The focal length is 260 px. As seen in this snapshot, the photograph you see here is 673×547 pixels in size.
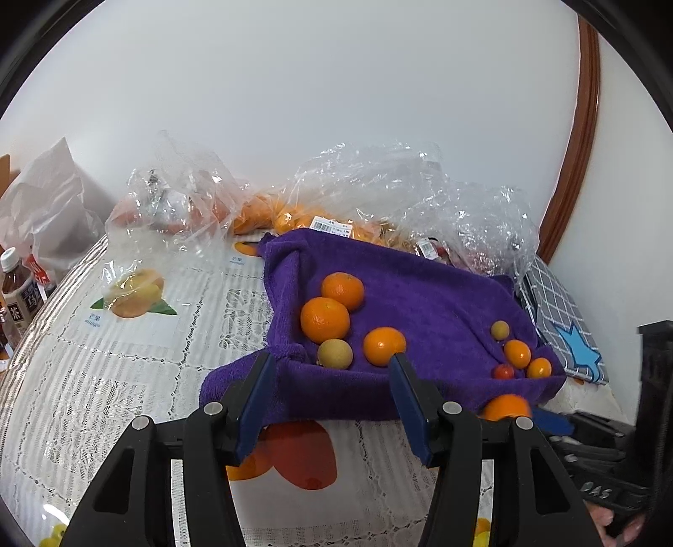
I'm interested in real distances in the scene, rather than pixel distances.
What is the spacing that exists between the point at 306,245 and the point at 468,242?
311 millimetres

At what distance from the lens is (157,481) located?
0.148 ft

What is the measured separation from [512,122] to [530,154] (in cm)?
10.7

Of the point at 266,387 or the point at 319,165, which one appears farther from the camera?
the point at 319,165

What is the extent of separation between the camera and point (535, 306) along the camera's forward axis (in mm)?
352

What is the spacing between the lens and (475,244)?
409 mm

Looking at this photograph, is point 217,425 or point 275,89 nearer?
point 217,425

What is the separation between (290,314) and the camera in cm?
18.5

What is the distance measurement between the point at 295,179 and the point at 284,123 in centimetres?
10.7

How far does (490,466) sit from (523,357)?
0.14 metres

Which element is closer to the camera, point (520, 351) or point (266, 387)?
point (266, 387)

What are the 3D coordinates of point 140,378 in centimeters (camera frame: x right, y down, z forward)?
(-13.1, 6.0, 13.4)

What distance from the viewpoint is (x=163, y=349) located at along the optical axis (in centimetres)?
16.1

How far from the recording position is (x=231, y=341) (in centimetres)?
19.0

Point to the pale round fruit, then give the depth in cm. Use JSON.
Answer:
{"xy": [335, 354], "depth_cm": 18.1}

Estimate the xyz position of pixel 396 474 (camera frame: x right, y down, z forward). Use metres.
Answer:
(0.042, 0.119, 0.134)

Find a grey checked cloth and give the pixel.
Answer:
[560, 320]

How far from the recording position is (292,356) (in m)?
0.15

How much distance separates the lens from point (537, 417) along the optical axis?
0.593 feet
